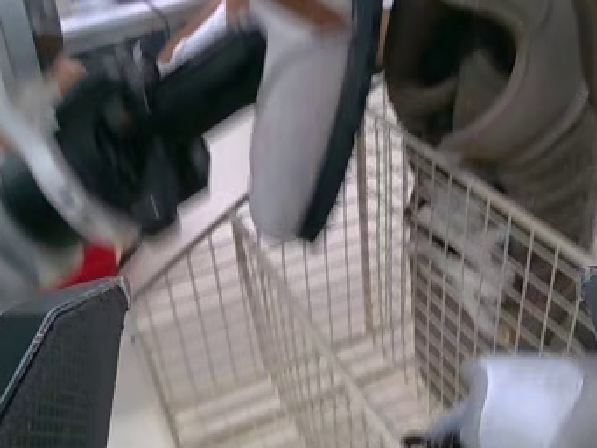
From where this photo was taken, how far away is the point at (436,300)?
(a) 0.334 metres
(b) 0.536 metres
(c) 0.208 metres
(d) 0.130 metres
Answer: (a)
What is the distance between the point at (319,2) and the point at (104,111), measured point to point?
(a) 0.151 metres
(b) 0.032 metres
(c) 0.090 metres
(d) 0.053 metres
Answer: (c)
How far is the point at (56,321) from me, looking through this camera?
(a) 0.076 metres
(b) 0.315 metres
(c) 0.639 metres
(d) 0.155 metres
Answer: (a)
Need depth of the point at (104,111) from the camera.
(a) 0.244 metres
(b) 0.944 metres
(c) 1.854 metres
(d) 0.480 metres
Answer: (a)
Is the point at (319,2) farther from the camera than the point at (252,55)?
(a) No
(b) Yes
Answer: (a)
